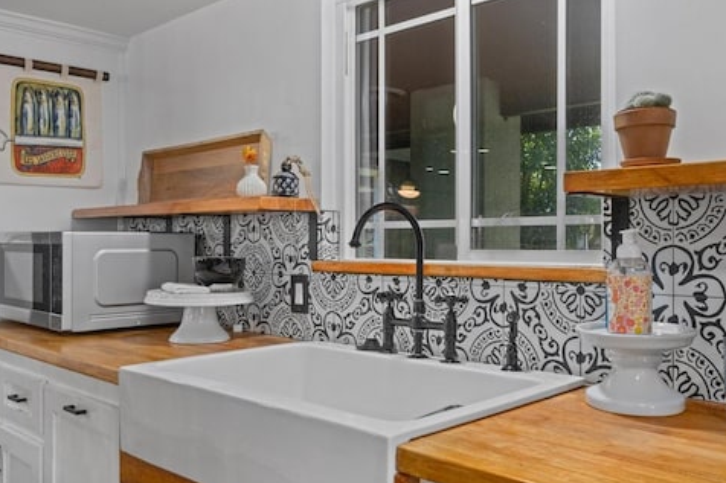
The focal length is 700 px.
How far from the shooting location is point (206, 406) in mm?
1478

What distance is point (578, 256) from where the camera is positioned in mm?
1709

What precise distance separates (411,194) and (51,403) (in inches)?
48.8

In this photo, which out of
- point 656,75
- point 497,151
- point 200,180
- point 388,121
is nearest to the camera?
point 656,75

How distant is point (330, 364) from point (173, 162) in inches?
52.2

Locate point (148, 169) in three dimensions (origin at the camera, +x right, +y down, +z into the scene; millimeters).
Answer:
(-927, -311, 3075)

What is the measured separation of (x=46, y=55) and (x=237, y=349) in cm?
177

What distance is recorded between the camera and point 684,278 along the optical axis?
1443 mm

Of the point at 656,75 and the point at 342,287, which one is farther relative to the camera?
the point at 342,287

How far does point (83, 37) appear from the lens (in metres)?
3.14

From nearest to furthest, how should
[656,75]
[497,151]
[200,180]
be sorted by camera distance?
[656,75]
[497,151]
[200,180]

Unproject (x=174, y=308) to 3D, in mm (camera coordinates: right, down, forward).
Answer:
(-733, 262, 2757)

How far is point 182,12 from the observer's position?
2881mm

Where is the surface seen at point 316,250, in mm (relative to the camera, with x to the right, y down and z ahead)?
(-152, 30, 2303)

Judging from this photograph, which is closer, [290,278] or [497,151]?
[497,151]

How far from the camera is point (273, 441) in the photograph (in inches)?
51.5

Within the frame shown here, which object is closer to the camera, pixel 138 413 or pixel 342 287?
pixel 138 413

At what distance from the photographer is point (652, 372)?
135 centimetres

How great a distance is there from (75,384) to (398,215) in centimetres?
105

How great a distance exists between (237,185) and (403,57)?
2.41ft

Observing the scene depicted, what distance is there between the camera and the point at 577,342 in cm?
161

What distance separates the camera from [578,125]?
1720 millimetres

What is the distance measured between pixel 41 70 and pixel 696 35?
2632mm
